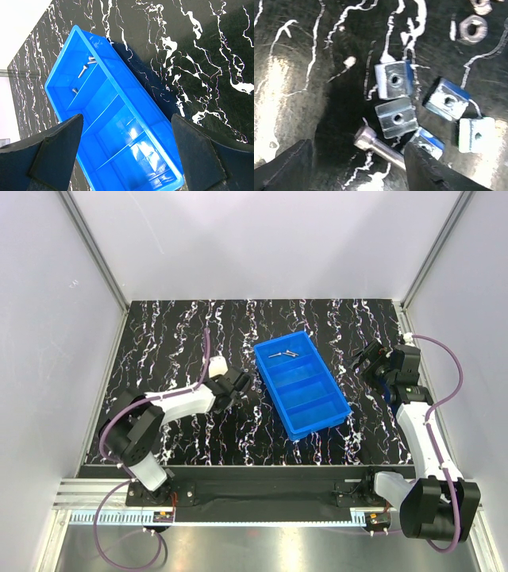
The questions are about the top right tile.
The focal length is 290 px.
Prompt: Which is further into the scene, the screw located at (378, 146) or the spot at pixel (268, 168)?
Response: screw located at (378, 146)

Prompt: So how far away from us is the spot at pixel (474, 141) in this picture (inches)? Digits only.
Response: 6.4

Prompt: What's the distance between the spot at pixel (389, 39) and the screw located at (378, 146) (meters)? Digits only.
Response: 0.060

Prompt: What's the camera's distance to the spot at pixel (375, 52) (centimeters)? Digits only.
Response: 15.9

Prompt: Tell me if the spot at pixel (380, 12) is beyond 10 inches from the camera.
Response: No.

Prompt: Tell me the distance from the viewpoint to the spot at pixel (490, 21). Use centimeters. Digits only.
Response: 16.3

